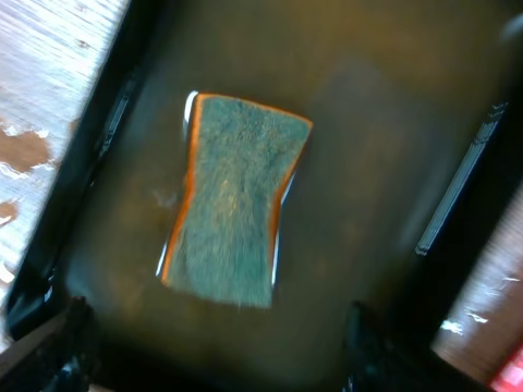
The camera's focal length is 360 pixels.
### distance camera the green sponge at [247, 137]
Report lengths in cm.
That's 15.3 cm.

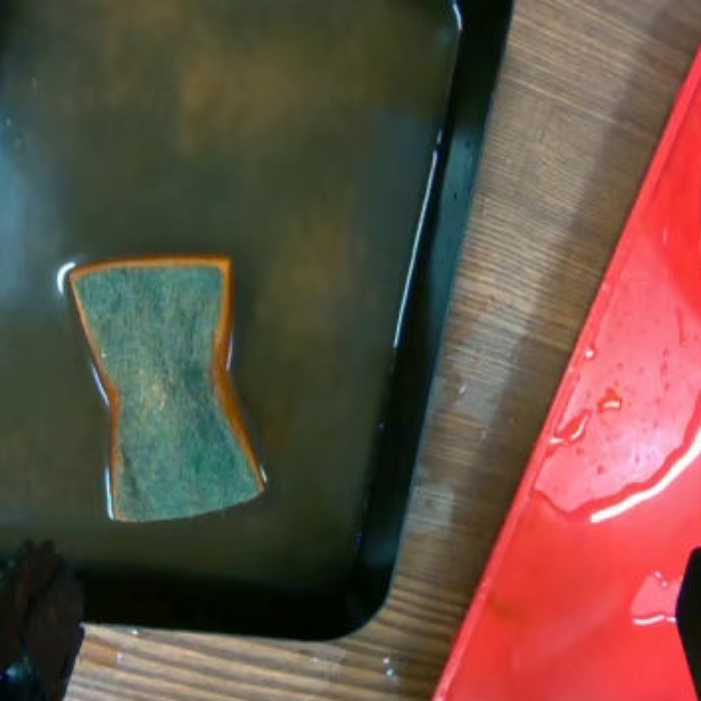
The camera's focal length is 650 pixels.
### distance camera the green sponge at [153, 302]
Report lengths in cm.
That's 22.2 cm.

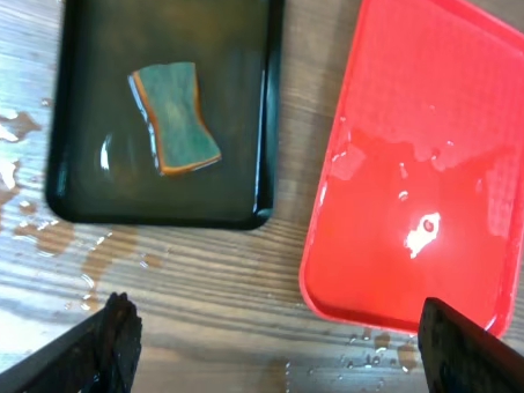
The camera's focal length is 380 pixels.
### distance camera the green sponge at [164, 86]
Report lengths in cm.
That's 32.2 cm.

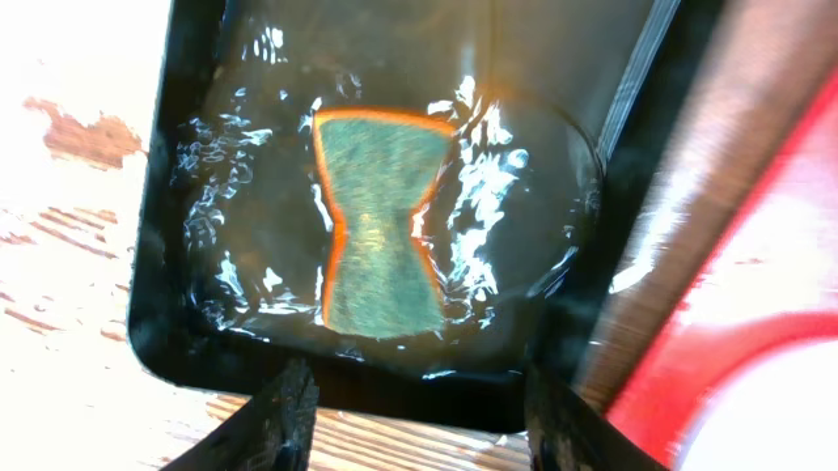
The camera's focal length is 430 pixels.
### distance camera the green sponge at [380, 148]
Report lengths in cm.
That's 16.2 cm.

